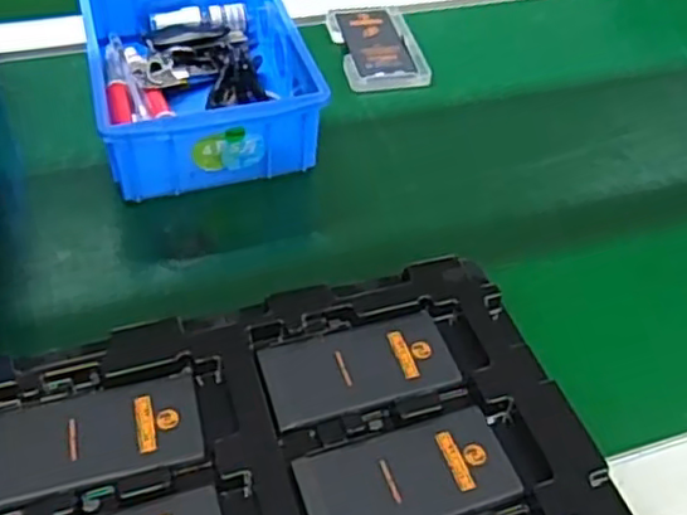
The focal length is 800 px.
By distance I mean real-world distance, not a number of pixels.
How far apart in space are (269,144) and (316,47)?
17.3 cm

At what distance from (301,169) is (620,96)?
0.28 meters

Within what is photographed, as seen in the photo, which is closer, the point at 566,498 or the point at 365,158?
the point at 566,498

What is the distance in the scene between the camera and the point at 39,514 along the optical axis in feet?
1.09

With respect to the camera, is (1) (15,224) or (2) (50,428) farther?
(1) (15,224)

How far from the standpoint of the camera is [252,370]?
380mm

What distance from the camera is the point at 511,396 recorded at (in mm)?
376

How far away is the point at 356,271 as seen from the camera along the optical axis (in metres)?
0.46

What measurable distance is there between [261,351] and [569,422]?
146mm

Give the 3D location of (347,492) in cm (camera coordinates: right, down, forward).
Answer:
(0.2, 9.6, 34.3)

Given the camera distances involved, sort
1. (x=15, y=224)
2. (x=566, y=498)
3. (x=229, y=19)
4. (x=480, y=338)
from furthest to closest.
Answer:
1. (x=229, y=19)
2. (x=15, y=224)
3. (x=480, y=338)
4. (x=566, y=498)

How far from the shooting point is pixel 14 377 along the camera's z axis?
1.212ft

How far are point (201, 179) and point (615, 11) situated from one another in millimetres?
419

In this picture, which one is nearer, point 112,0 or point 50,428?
point 50,428

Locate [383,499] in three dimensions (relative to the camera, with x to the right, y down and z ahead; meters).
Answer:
(0.017, 0.098, 0.343)

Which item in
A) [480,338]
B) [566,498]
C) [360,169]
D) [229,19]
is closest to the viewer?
[566,498]

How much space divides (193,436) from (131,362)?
1.93 inches

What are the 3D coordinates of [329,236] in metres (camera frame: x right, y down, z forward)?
(-0.009, -0.014, 0.483)

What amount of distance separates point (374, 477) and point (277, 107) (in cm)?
22.7

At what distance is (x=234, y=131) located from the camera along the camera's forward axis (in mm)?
473

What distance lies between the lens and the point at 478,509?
1.120 ft

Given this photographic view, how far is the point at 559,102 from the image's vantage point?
0.61 m

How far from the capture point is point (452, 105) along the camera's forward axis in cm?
59.3
